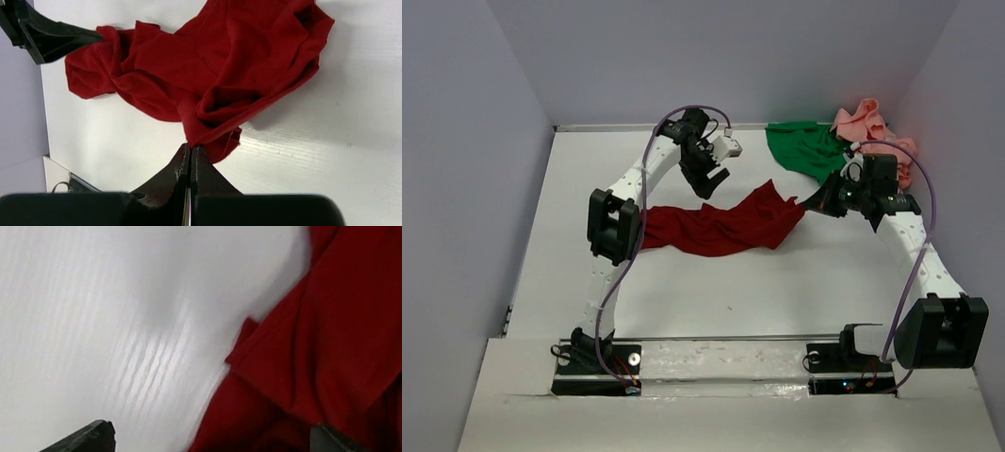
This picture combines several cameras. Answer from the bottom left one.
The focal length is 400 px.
(1) If the hand keeps moving straight where it points, how far until the fingertips are level with the red cloth at pixel (347,368)? Tell me briefly.
Solution: The red cloth at pixel (347,368): 53mm.
(2) gripper has to go right for the red cloth at pixel (347,368)?
Solution: yes
